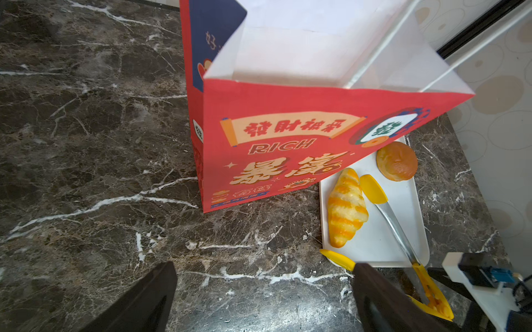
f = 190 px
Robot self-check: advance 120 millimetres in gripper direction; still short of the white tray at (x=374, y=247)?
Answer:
yes
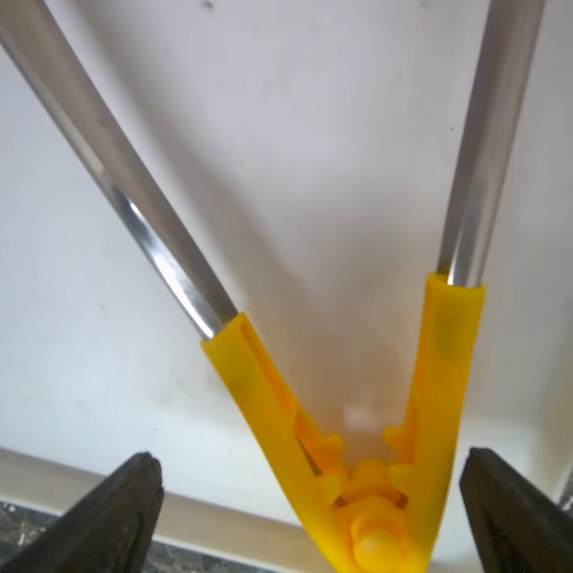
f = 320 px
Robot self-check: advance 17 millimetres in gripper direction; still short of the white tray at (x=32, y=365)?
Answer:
yes
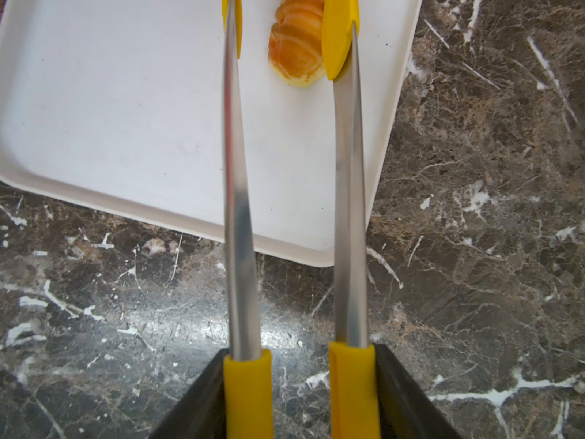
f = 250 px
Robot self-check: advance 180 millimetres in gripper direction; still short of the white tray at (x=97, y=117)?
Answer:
no
